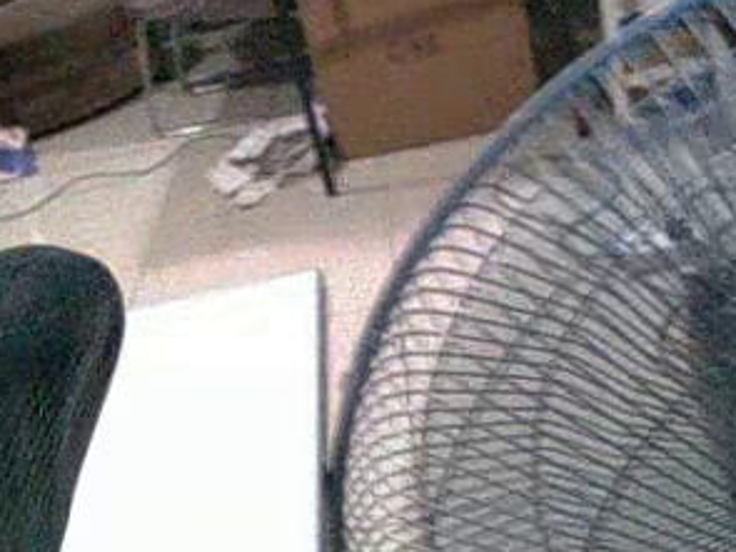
Question: Let me know the depth of point (280, 410). (in inches) Round it. Digits only.
Answer: 16

Question: Depth estimate for point (507, 475), please. (in inches) Round it. Digits only.
Answer: 13

Question: Measure how much further back point (560, 383) is relative to point (11, 323). (in inches) Round it. Digits only.
Answer: 9

Question: is point (243, 370) behind point (567, 88) depth-wise
Yes or no?
Answer: yes

Question: please estimate depth for point (492, 370)
(in inches) Round it. Digits only.
Answer: 13

Question: Distance of point (11, 323) relative to point (280, 410) (inches)? Round it. Digits only.
Answer: 13

